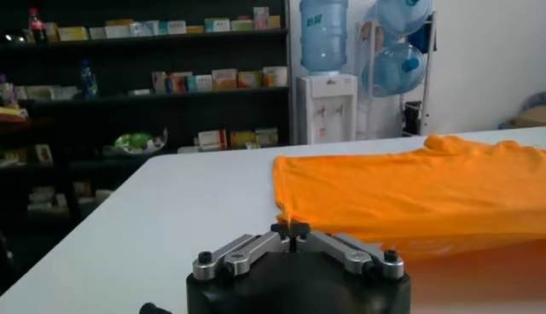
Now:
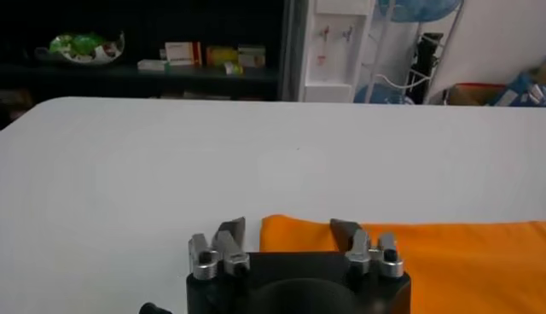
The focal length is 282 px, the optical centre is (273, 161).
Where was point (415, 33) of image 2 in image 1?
[399, 103]
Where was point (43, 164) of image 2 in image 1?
[162, 181]
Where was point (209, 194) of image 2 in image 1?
[250, 185]
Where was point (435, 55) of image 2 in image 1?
[419, 117]
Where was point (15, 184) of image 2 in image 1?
[153, 189]
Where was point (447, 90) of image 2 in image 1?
hidden
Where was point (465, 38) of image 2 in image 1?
[442, 103]
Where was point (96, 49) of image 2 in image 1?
[148, 142]
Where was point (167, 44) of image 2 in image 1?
[200, 134]
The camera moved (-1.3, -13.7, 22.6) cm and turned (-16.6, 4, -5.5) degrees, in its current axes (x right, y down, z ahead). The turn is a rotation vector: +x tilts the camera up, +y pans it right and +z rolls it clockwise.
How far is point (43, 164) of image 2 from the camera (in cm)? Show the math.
Same point in image 1: (162, 181)
Lens distortion: small
With the camera's turn undone = (162, 181) rotated by (16.6, -4, 5.5) degrees = (138, 85)
Parallax in x = 138 − 43 = 95 px
Pixels from centre = 138 − 273 = -135 px
Depth = (focal length × move right − pixels from centre × move ahead) / parallax = (282 × (-1.3) − (-135) × 22.6) / 95 = (-366.6 − (-3051)) / 95 = 2684.4 / 95 = 28.3 cm
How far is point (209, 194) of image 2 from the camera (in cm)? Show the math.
Same point in image 1: (250, 185)
Lens distortion: small
With the camera's turn undone = (250, 185) rotated by (16.6, -4, 5.5) degrees = (231, 99)
Parallax in y = 99 − 194 = -95 px
Pixels from centre = 99 − 161 = -62 px
Depth = (focal length × move down − pixels from centre × move ahead) / parallax = (282 × (-13.7) − (-62) × 22.6) / (-95) = (-3863.4 − (-1401.2)) / (-95) = -2462.2 / (-95) = 25.9 cm
